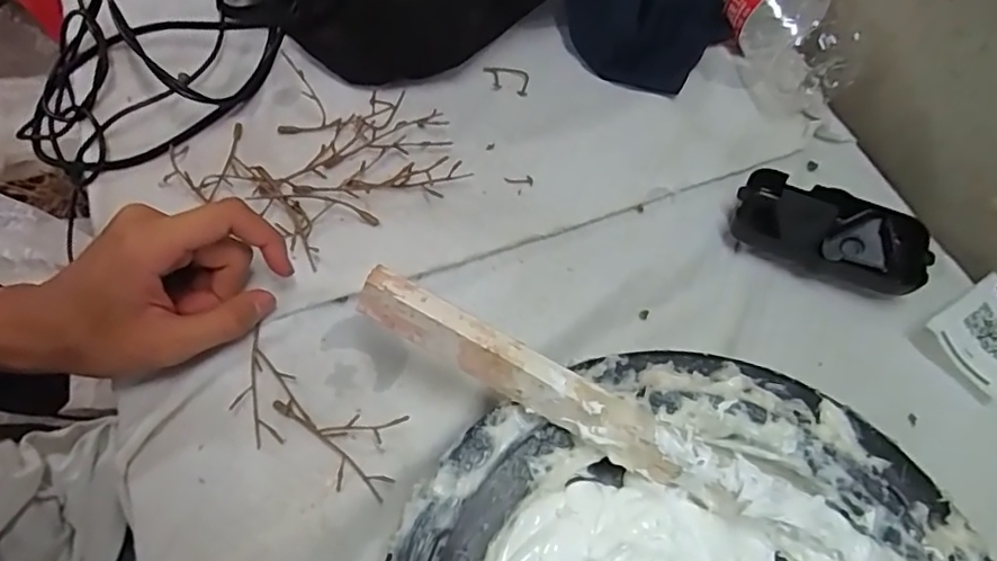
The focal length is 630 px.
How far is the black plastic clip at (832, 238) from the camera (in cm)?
38.3
